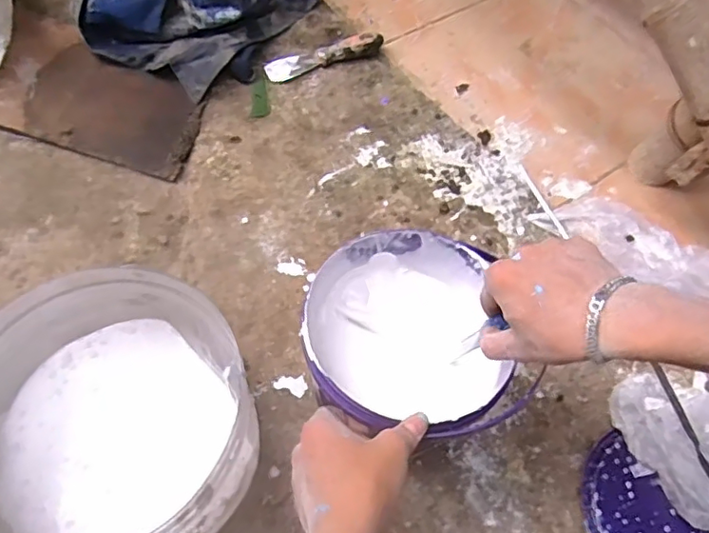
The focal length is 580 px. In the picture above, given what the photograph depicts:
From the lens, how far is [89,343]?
601mm

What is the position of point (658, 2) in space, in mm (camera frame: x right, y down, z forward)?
(325, -283, 618)

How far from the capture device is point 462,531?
1.819 ft

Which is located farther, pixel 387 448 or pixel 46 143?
pixel 46 143

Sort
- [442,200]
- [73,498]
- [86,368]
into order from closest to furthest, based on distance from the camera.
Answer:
[73,498]
[86,368]
[442,200]

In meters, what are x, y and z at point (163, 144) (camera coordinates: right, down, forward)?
(-0.269, -0.172, 0.814)

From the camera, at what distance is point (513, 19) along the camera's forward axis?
3.446ft

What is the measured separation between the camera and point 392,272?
1.942ft

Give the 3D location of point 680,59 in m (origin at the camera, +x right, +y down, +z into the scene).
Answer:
(0.358, -0.227, 0.634)

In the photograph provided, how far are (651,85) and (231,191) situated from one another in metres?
0.752

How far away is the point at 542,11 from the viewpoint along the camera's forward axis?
3.504 feet

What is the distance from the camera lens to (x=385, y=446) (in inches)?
14.98

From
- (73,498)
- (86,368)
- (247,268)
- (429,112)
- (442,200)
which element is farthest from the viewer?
(429,112)

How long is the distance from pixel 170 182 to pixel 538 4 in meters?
0.761

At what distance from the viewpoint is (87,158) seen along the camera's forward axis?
0.801 metres

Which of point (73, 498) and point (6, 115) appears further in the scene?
point (6, 115)

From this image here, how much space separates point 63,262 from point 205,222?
0.179 m

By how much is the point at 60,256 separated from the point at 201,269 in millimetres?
175

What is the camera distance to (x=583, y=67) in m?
0.997

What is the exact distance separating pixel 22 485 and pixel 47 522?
0.043m

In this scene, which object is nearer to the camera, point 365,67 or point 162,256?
point 162,256

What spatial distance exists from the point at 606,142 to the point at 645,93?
0.661 feet

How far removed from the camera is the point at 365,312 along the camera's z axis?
0.573m
